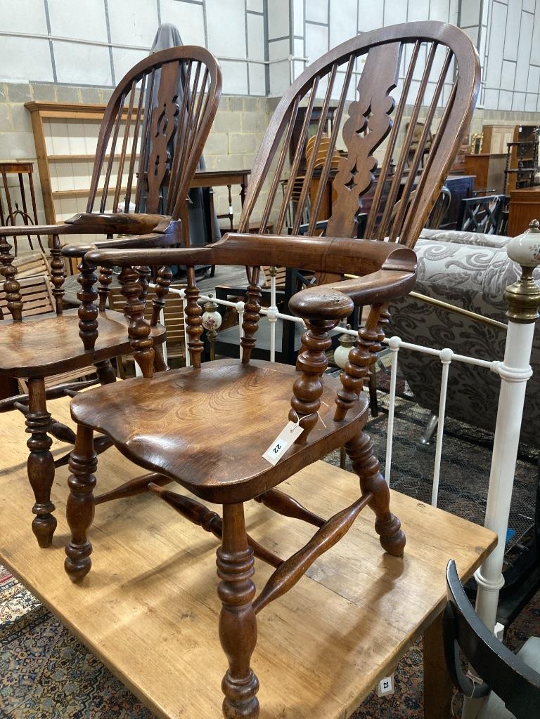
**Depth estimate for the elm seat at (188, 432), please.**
1.28 metres.

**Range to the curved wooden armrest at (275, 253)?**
1.56 metres.

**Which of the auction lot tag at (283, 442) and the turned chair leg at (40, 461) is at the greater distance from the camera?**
The turned chair leg.

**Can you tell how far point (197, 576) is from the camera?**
1.51 metres.

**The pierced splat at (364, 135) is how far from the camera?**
1.55 metres.

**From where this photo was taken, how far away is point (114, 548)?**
1.58 metres.

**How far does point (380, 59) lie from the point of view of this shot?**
1.52 metres.

